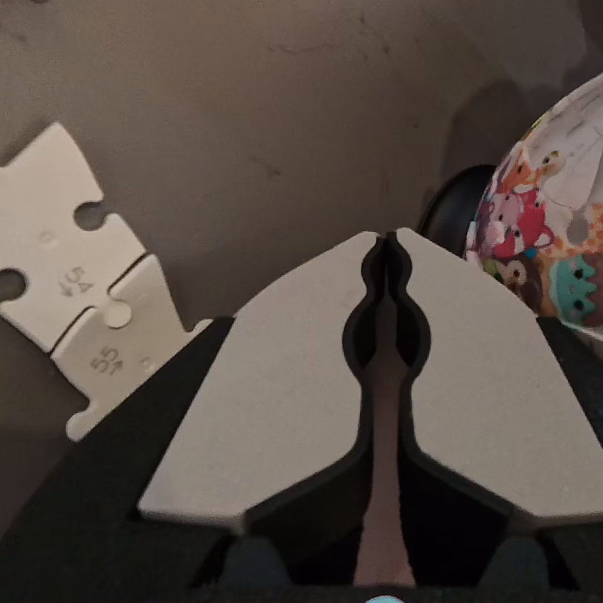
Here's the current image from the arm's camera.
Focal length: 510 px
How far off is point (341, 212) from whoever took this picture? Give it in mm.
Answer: 140 mm
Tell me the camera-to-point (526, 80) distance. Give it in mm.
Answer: 186 mm
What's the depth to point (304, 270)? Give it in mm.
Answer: 110 mm
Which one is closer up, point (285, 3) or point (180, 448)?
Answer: point (180, 448)
